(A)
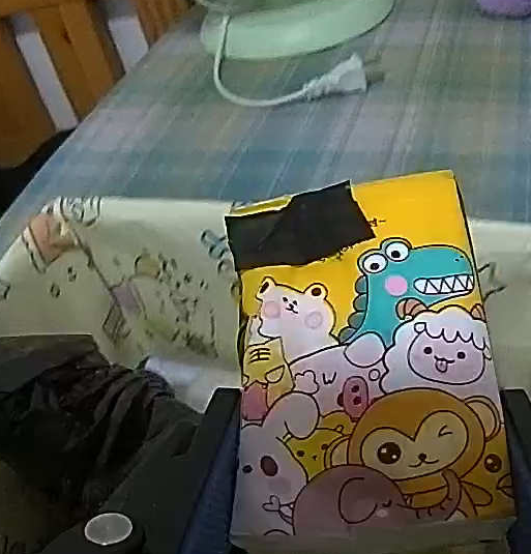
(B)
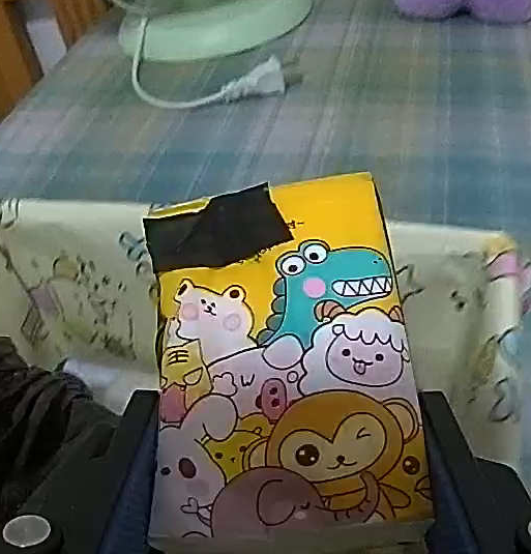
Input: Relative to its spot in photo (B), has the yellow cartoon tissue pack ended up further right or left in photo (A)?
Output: right
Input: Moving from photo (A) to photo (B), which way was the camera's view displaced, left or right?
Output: right
